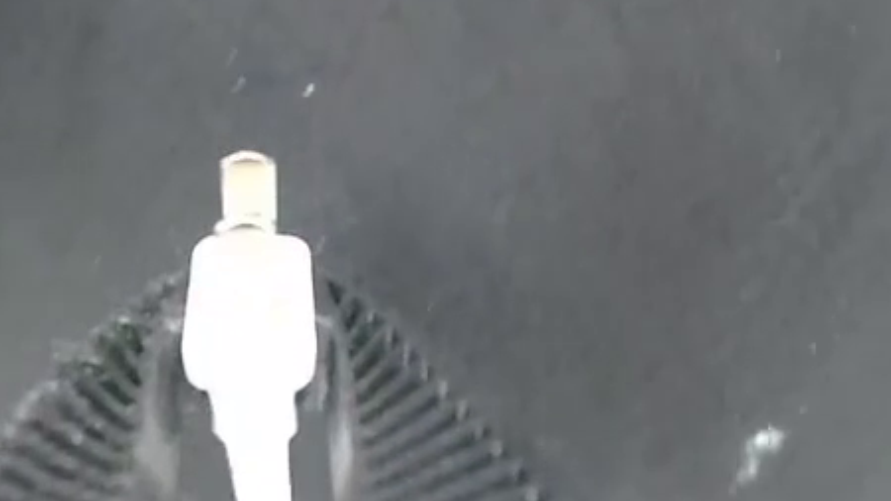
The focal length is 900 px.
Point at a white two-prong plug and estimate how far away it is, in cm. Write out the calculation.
Location: (250, 321)
Edge pixels: (181, 345), (315, 345)
Apparent size = 315 - 181 = 134 px
Real size ≈ 1.7 cm
Depth = focal length · real size / apparent size = 900 · 1.7 / 134 = 11.4 cm
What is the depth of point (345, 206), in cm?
16.4
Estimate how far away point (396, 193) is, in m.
0.165
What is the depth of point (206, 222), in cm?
16.1
